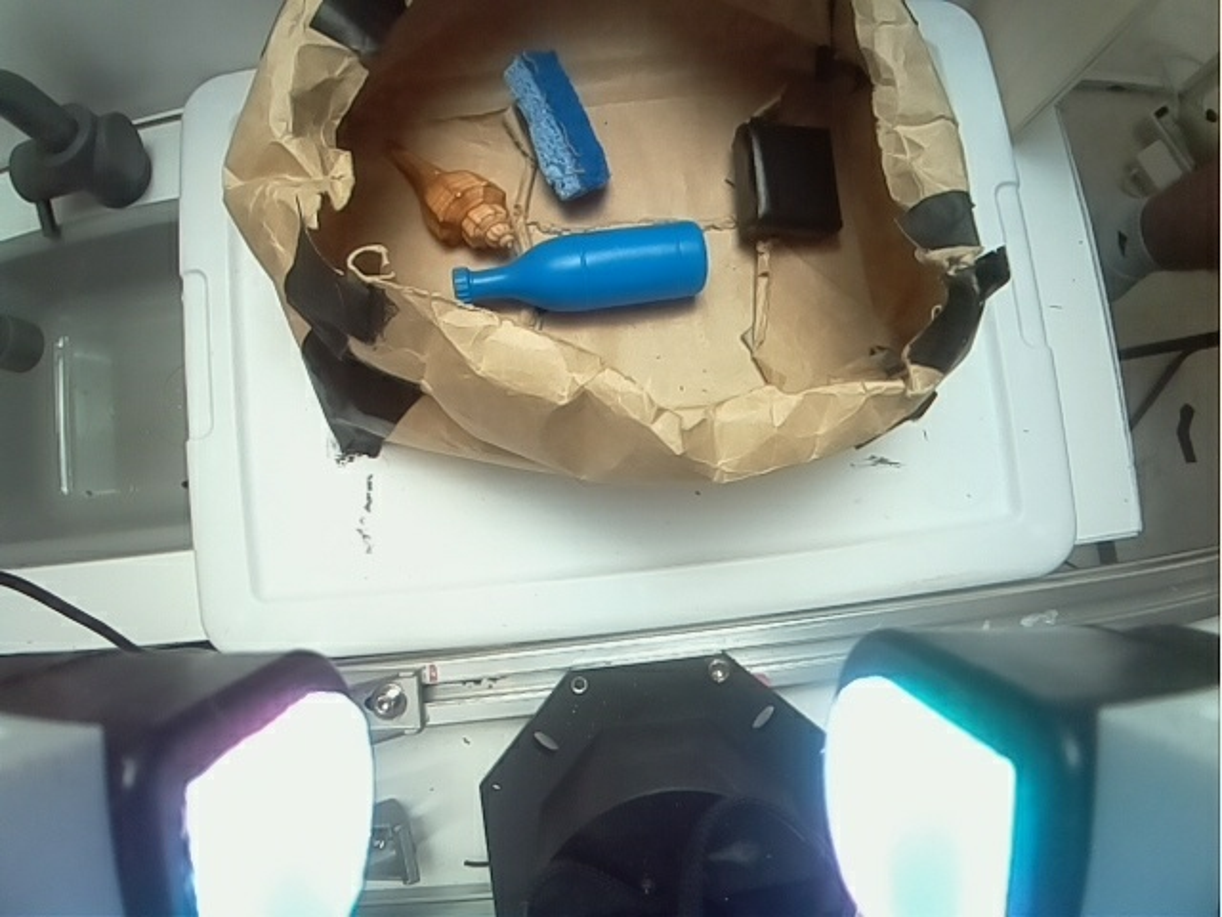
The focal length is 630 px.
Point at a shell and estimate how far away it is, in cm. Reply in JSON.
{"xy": [459, 201], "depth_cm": 27.8}
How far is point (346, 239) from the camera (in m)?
0.299
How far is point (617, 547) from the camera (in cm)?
29.0
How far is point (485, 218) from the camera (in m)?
0.279
